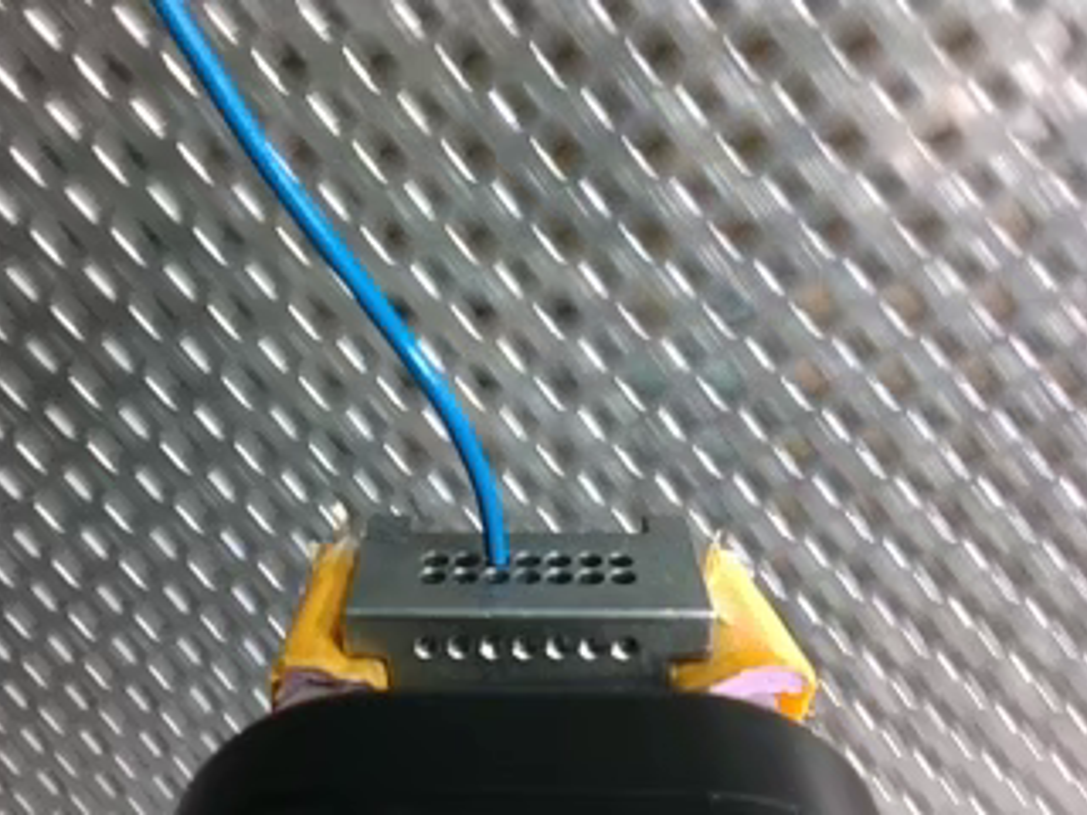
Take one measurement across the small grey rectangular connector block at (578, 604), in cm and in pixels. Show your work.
Physical span ≈ 4.1 cm
Edge pixels: (348, 602), (711, 606)
Apparent span = √((711 − 348)² + (606 − 602)²) = 363 px
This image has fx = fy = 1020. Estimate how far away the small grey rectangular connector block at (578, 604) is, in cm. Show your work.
Depth = focal length × physical span / apparent span = 1020 × 4.1 / 363 = 11.5 cm
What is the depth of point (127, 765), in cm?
33.8
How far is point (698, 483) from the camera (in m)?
0.267
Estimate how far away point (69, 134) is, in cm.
23.5
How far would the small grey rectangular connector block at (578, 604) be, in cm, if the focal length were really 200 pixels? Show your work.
Depth = focal length × physical span / apparent span = 200 × 4.1 / 363 = 2.3 cm
